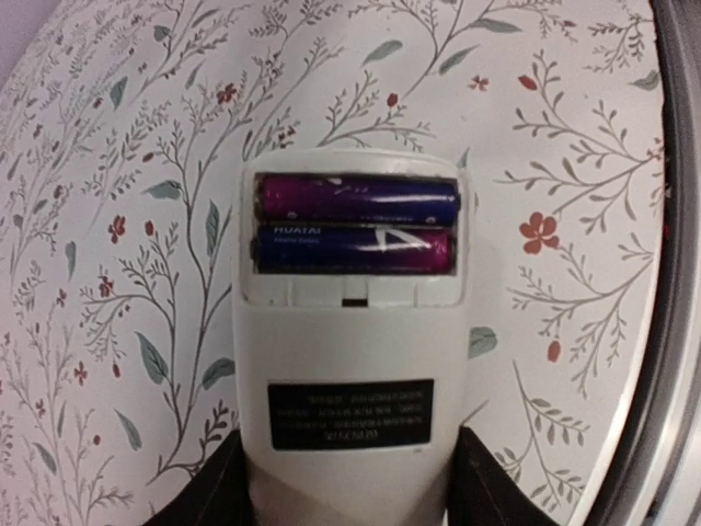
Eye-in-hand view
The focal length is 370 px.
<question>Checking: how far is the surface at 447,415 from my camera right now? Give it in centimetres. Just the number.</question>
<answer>7.9</answer>
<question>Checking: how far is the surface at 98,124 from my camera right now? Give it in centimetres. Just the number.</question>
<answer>23.0</answer>
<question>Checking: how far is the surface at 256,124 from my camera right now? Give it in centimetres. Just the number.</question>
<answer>18.9</answer>
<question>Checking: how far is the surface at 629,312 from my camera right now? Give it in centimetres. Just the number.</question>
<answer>12.6</answer>
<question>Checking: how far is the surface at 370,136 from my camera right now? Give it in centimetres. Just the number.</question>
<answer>17.1</answer>
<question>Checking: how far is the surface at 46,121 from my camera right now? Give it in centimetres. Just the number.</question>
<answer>25.9</answer>
